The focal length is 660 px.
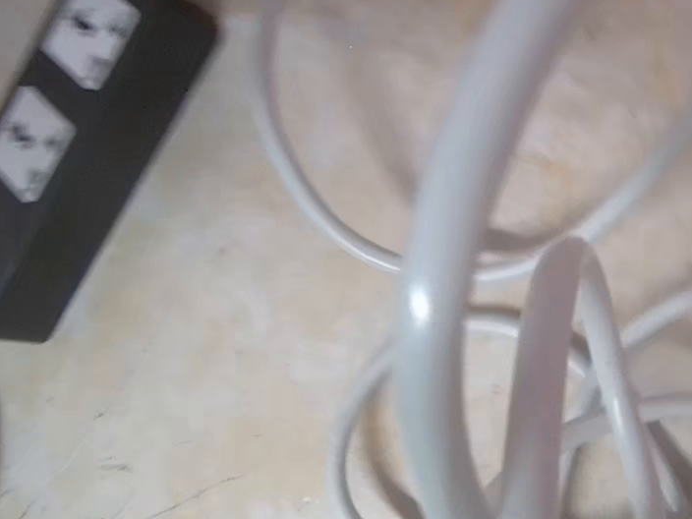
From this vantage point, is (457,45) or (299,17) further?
(299,17)

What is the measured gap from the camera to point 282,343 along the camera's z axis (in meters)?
0.28

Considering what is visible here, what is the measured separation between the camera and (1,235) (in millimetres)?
319

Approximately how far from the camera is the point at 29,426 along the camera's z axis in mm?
343

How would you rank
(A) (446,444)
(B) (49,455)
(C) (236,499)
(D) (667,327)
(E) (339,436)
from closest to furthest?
1. (A) (446,444)
2. (D) (667,327)
3. (E) (339,436)
4. (C) (236,499)
5. (B) (49,455)

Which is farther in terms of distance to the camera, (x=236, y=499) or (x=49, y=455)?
(x=49, y=455)

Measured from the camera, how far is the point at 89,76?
304 mm

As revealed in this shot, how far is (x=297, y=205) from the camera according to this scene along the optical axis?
0.28 metres

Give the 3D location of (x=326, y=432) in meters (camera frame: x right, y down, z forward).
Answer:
(-0.006, 0.063, 0.262)

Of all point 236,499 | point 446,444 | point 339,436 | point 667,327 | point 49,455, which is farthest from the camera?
point 49,455

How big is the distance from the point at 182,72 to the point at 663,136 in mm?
201

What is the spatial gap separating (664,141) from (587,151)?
0.03 metres

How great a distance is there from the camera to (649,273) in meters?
0.20

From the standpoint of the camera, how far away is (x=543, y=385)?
0.08 meters

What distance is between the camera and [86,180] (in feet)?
1.03

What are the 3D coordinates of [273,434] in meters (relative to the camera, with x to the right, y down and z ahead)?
(-0.026, 0.066, 0.274)

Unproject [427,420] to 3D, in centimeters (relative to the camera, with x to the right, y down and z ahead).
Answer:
(0.9, 1.5, 6.7)

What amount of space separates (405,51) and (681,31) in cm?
10.4

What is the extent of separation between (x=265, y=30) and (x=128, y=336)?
136 millimetres

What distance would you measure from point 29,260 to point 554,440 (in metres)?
0.28

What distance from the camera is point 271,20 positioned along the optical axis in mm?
304

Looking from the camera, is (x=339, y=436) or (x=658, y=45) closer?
(x=658, y=45)

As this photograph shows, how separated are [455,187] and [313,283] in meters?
0.22
